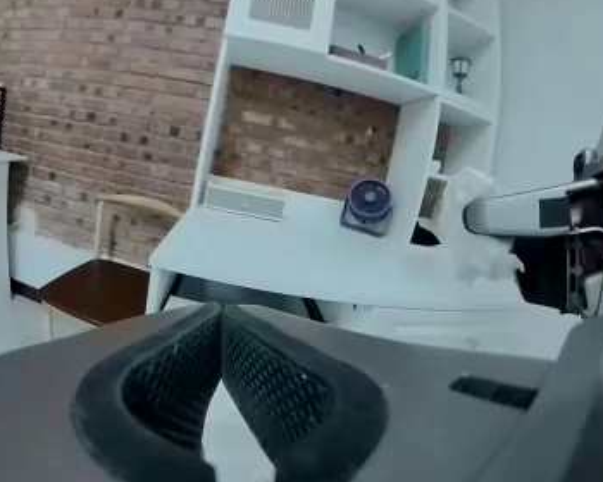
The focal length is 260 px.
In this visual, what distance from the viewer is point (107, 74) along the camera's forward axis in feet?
2.25

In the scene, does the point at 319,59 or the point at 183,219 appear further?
the point at 319,59

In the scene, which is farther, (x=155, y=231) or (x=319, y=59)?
(x=155, y=231)

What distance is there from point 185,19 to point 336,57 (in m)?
0.64

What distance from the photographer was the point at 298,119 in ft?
3.17

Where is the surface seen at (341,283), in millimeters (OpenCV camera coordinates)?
(75, 78, 510)

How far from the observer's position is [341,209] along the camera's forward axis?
1036 millimetres

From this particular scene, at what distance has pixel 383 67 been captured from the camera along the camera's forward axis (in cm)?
76.1

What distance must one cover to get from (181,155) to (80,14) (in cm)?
80.5

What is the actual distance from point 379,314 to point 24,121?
1.45 m

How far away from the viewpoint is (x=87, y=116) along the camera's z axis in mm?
717

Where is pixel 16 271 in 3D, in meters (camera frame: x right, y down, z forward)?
(-1.388, 0.260, 0.837)

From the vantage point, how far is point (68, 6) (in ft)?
1.64

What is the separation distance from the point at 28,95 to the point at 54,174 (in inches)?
15.76

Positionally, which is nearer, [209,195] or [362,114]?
[209,195]

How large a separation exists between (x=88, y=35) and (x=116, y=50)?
163 millimetres

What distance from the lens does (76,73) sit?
2.084 feet

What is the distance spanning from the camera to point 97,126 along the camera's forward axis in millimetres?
747

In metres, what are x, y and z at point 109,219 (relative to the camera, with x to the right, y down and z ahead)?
(-0.799, -0.057, 0.903)

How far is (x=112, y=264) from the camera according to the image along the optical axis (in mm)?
850

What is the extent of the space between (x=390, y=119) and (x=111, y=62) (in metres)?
1.21
